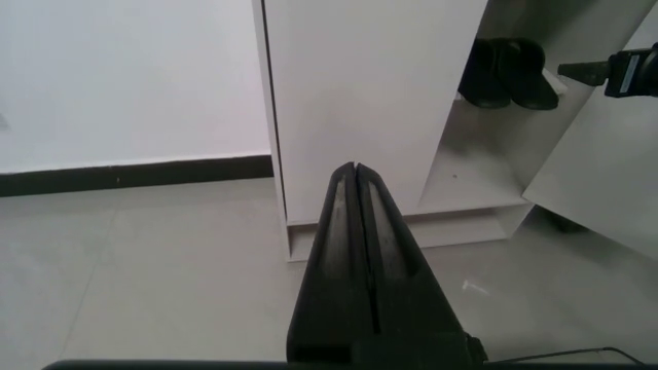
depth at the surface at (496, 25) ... 24.8 inches.
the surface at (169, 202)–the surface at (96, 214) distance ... 6.0 inches.
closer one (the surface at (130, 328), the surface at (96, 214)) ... The surface at (130, 328).
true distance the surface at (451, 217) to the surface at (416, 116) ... 14.8 inches.
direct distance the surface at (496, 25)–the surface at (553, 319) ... 22.5 inches.
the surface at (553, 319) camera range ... 24.5 inches.
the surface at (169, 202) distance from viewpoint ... 29.2 inches.
